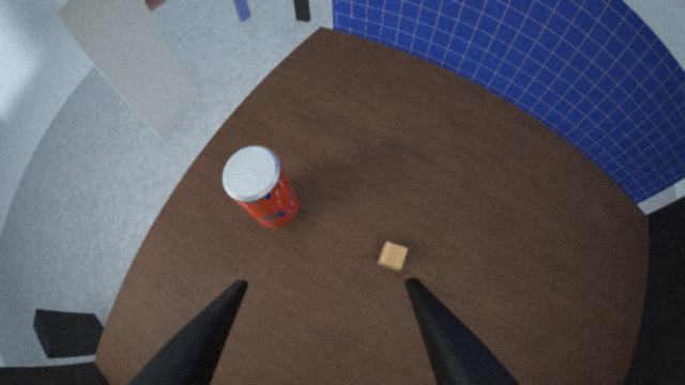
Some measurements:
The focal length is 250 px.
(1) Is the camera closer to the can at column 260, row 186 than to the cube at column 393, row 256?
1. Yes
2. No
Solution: 1
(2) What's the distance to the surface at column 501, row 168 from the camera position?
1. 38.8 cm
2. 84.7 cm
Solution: 1
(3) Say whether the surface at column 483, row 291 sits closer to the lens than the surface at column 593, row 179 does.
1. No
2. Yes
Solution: 2
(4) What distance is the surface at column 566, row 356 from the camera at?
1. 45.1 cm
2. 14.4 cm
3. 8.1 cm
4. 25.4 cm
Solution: 4
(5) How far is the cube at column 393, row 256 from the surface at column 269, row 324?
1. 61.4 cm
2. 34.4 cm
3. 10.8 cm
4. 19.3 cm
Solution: 4
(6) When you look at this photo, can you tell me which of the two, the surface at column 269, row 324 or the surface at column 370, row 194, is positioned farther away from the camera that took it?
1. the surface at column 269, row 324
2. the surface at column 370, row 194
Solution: 2
